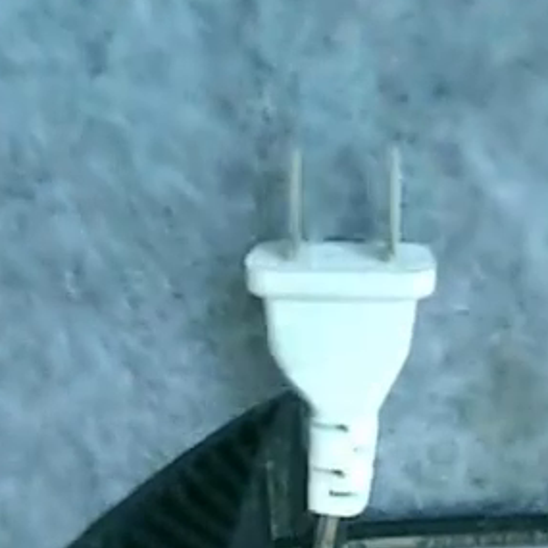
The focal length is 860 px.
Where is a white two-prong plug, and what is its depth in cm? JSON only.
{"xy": [337, 314], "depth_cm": 10.9}
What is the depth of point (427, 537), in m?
0.128
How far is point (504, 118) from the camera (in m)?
0.113
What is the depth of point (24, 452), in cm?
12.3
